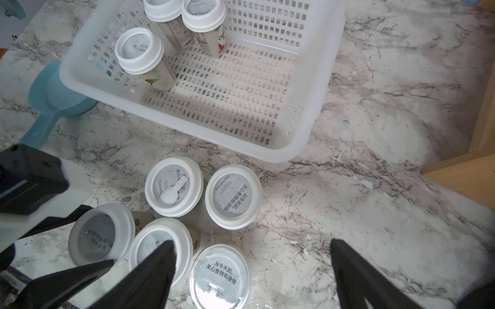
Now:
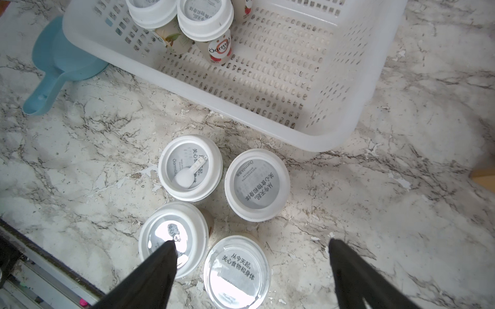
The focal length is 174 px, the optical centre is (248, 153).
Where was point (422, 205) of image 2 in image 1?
[385, 202]
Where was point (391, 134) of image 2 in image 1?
[352, 141]
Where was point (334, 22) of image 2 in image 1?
[296, 52]
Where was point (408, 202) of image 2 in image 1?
[372, 200]
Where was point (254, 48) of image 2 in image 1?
[230, 77]
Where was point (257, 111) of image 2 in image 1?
[236, 131]
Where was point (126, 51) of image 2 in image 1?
[115, 90]
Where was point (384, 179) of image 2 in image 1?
[350, 182]
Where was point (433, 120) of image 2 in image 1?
[386, 127]
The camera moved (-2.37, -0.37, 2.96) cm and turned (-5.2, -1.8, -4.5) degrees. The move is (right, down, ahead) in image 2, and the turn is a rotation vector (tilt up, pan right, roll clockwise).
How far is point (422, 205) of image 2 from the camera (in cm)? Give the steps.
Same point in image 1: (385, 202)
Lens distortion: small
Without the rotation = (385, 202) rotated by (5.2, 1.8, 4.5) degrees = (387, 197)
Shift in x = 387 - 422 = -35 px
Pixels from centre = 387 - 248 = 139 px
Depth = (focal length × move right - pixels from centre × move ahead) / shift = (174 × (-2.37) - 139 × 2.96) / (-35) = (-412.38 - 411.44) / (-35) = -823.82 / (-35) = 23.5 cm
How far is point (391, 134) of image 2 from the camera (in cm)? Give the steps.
Same point in image 1: (352, 141)
Lens distortion: small
Without the rotation = (352, 141) rotated by (5.2, 1.8, 4.5) degrees = (362, 133)
Shift in x = 362 - 391 = -29 px
Pixels from centre = 362 - 248 = 114 px
Depth = (focal length × move right - pixels from centre × move ahead) / shift = (174 × (-2.37) - 114 × 2.96) / (-29) = (-412.38 - 337.44) / (-29) = -749.82 / (-29) = 25.9 cm
